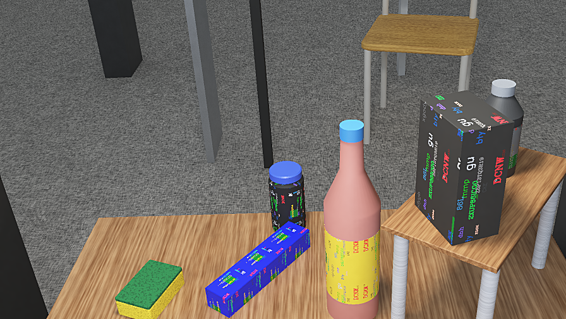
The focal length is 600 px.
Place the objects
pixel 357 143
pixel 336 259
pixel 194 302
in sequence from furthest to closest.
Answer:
pixel 194 302 > pixel 336 259 > pixel 357 143

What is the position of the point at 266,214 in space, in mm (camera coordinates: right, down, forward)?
(-31, 102, 1109)

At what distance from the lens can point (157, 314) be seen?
2.933 ft

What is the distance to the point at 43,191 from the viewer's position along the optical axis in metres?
2.464

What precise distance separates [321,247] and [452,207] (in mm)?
360

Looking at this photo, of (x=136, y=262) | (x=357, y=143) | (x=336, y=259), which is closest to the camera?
(x=357, y=143)

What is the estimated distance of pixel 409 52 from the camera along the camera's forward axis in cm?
236.4

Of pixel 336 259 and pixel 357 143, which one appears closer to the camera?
pixel 357 143

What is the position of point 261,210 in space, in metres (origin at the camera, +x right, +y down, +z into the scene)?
(-0.079, 0.190, 2.250)

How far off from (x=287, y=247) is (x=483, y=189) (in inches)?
14.55

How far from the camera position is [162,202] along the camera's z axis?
7.678 feet

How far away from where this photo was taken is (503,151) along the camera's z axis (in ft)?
2.193

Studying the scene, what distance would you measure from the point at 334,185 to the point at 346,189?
0.069 feet

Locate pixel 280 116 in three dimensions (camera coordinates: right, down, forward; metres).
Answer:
(-0.011, -0.211, 2.936)

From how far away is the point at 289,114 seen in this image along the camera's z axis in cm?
294.8

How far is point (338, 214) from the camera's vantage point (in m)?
0.773

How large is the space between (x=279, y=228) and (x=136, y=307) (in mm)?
264

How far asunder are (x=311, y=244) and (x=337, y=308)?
18.4 centimetres

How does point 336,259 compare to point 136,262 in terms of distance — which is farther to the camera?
point 136,262

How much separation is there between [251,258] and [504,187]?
16.30 inches

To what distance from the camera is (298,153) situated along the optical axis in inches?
102.59

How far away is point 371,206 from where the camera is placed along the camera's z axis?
772 mm

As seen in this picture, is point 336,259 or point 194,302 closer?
point 336,259
